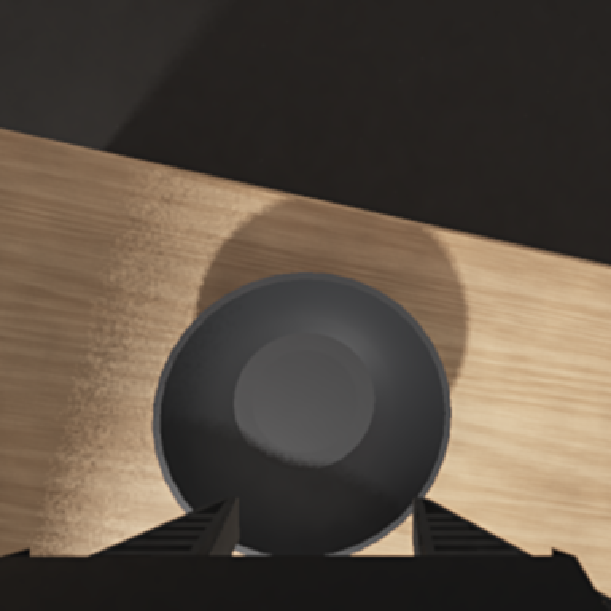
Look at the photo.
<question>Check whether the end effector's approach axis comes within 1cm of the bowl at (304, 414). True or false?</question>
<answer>False.</answer>
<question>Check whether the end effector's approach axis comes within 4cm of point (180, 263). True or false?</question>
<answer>False.</answer>
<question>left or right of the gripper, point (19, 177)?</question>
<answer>Left.</answer>
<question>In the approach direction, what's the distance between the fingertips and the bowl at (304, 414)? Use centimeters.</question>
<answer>14.7cm.</answer>
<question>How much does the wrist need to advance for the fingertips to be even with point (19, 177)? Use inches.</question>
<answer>5.5in.</answer>
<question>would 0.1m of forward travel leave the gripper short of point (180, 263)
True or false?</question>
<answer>True.</answer>
